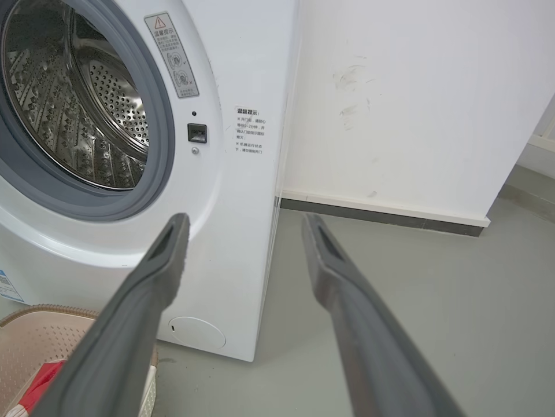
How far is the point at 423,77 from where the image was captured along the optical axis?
780mm

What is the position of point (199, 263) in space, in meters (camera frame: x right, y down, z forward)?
(-0.119, 0.082, 0.419)

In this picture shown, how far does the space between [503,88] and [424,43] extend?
242 mm

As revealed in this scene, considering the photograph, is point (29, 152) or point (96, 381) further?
point (29, 152)

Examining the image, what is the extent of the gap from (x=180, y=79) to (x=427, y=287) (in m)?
0.82

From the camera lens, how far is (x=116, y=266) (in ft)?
1.48

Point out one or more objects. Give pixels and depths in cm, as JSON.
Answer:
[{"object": "basket", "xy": [5, 348], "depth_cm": 42.8}]

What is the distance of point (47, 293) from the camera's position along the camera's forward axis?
1.749 ft

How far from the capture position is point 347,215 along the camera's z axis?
1.05 m

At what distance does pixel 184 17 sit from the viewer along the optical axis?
0.26 metres

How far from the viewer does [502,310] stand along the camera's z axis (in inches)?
30.82

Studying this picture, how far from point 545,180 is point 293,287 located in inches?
49.85

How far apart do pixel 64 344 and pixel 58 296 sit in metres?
0.10

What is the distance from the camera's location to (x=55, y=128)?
1.980ft

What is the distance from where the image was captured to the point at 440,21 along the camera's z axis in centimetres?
70.5

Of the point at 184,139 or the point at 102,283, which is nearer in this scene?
the point at 184,139

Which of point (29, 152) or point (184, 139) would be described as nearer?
point (184, 139)

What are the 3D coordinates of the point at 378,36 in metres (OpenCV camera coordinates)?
(0.253, -0.434, 0.735)
